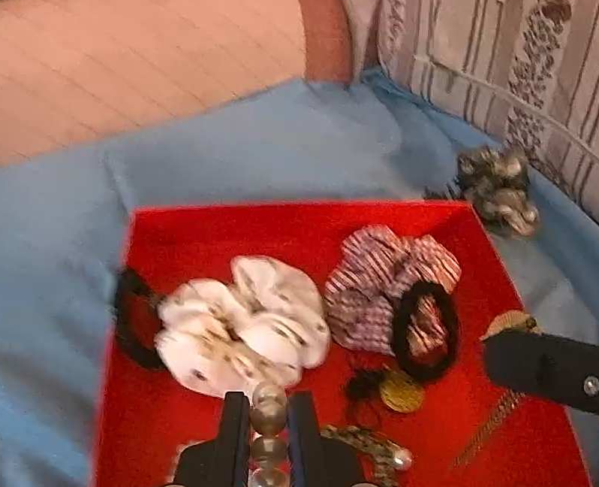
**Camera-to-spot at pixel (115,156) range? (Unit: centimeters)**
approx. 44.4 cm

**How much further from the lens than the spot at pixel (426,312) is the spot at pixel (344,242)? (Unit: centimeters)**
approx. 6.8 cm

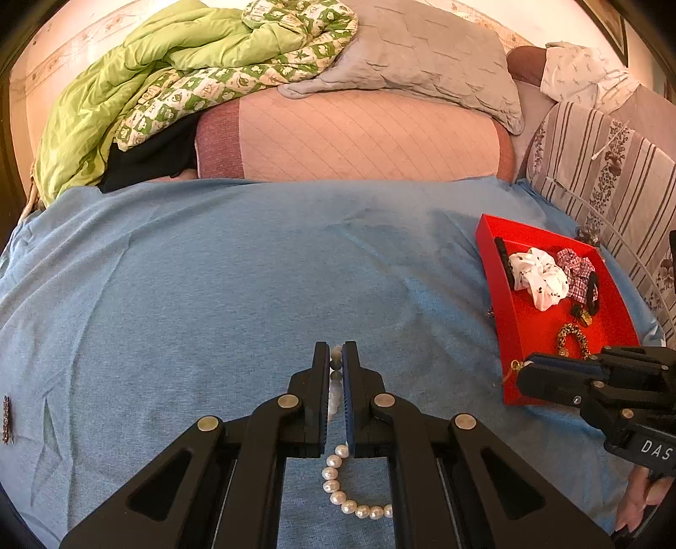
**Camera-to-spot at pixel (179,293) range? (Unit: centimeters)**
approx. 22.9 cm

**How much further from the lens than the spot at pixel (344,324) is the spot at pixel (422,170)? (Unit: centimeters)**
approx. 29.3 cm

